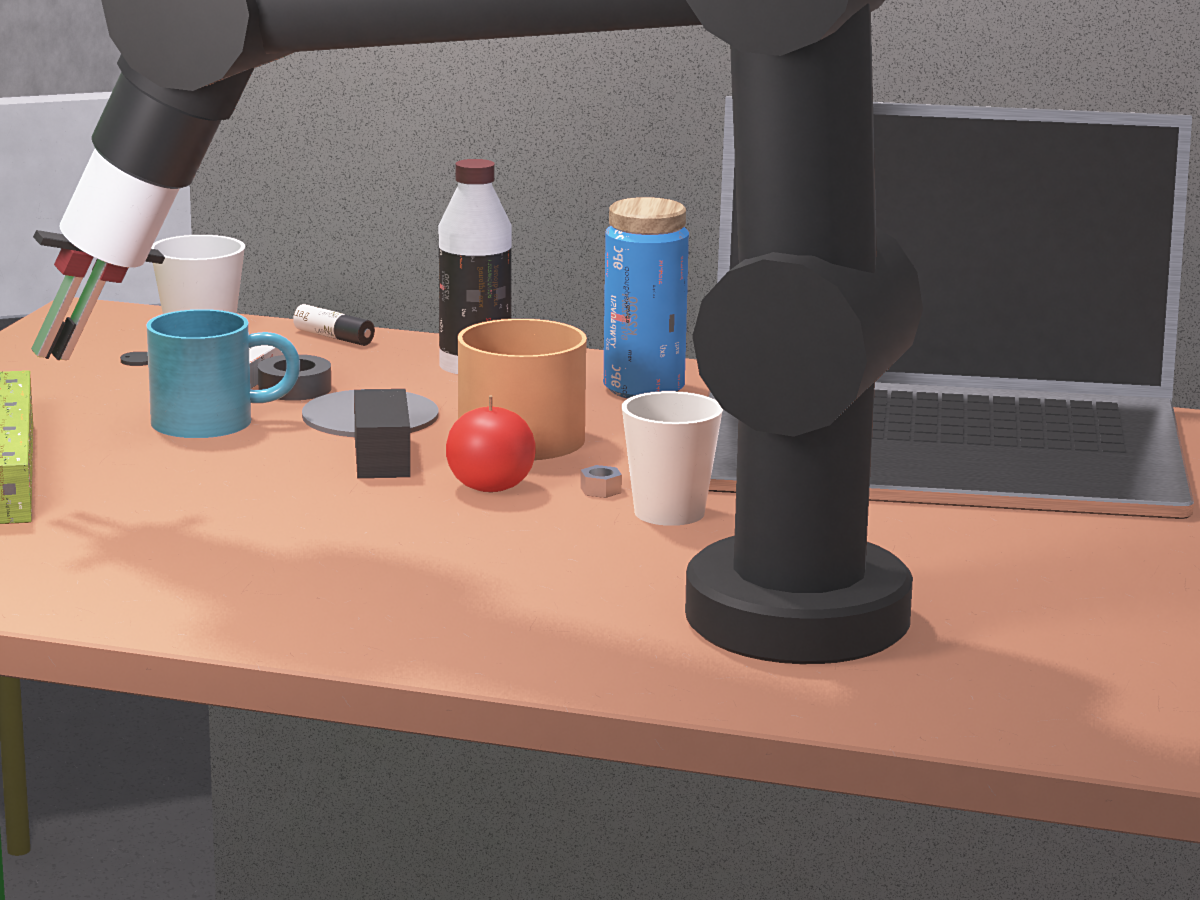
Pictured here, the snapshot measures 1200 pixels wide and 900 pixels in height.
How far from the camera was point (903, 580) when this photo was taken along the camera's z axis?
1.644 metres

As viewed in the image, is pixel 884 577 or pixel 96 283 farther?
pixel 96 283

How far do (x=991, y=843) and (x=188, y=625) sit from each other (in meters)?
1.125

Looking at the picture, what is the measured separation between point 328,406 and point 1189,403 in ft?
2.589

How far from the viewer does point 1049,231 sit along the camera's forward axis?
204.7 centimetres

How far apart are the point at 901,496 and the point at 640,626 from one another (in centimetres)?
28.4

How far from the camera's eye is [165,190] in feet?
5.793

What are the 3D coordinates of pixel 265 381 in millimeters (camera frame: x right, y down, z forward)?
(-252, -52, 2061)

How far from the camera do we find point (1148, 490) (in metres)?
1.865

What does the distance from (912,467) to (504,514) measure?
0.953 ft

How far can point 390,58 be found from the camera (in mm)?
2474

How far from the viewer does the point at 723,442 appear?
1.946 m

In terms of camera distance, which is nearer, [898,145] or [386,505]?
[386,505]

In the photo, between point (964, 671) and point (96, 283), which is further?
point (96, 283)

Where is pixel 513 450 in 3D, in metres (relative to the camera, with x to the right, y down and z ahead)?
(-0.058, 0.000, 1.850)

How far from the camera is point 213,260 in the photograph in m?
2.146

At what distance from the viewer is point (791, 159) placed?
1540 millimetres

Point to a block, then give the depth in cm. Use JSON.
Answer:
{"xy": [382, 433], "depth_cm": 189.0}
